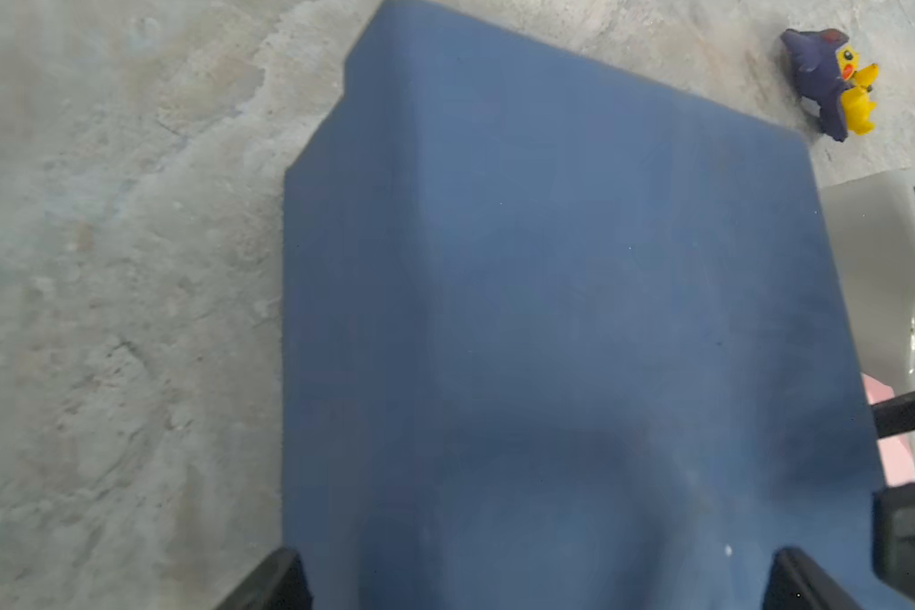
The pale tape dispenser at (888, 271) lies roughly 27 cm from the fingertips.
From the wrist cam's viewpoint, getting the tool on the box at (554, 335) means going up.
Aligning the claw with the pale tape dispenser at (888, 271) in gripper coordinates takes 18 cm right and 6 cm down.
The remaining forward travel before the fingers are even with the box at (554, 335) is 2 cm.
